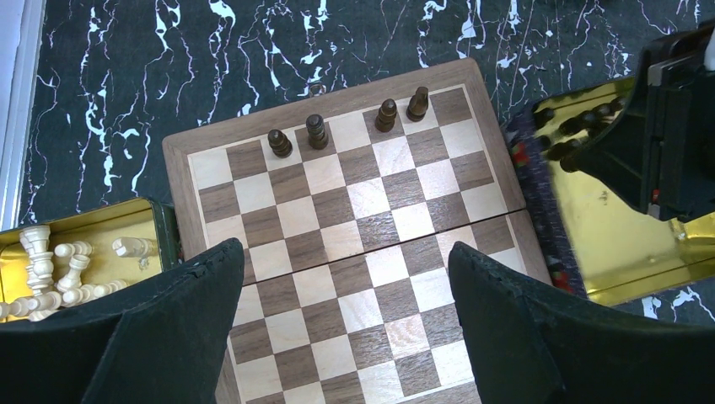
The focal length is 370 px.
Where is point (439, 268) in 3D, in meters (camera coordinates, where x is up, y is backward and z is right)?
(-0.052, -0.300, 0.073)

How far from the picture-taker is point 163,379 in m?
0.085

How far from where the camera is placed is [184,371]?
0.096 metres

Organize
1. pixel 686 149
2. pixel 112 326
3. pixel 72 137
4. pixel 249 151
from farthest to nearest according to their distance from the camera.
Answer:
1. pixel 72 137
2. pixel 249 151
3. pixel 686 149
4. pixel 112 326

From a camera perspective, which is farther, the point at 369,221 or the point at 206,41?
the point at 206,41

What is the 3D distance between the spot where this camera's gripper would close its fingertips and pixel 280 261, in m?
0.164

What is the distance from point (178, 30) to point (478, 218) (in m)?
0.336

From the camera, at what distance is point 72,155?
1.115ft

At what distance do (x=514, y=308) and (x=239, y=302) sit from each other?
25.1cm

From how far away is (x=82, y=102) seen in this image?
34.7 cm

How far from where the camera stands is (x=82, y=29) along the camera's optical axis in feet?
1.170

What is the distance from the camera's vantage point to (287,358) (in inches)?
11.46

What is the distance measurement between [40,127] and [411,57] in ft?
1.189

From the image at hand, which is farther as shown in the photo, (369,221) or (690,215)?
(369,221)

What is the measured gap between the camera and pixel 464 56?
35.3 centimetres

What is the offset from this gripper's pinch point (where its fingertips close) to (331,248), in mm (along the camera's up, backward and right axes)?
(-18, -153, -13)

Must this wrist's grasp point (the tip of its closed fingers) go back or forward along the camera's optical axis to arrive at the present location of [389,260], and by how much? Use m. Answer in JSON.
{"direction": "forward", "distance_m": 0.152}

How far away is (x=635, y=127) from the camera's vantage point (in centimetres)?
21.4

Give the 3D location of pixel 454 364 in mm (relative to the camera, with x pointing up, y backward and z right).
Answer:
(-128, -291, 83)

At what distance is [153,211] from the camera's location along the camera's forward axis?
0.909 feet

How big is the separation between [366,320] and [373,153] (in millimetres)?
139

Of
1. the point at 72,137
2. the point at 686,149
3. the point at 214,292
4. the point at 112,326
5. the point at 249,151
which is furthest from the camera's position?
the point at 72,137

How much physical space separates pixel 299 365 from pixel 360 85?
24.2 cm

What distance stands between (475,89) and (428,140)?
2.51 inches

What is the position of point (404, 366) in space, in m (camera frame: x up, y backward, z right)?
(-0.129, -0.290, 0.043)

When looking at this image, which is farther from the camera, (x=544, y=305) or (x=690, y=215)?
(x=690, y=215)

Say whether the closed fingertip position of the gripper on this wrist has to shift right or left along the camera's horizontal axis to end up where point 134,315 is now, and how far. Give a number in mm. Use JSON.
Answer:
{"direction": "left", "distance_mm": 42}
